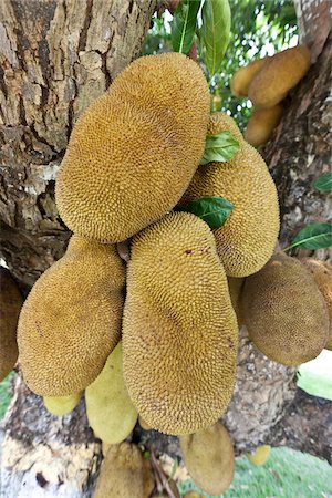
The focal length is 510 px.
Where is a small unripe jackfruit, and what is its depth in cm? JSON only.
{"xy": [178, 328], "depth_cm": 85.5}
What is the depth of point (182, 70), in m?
0.895
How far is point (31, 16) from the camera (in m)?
0.847
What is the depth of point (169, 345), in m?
0.844
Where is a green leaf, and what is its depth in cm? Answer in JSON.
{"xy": [209, 210], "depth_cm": 91.6}
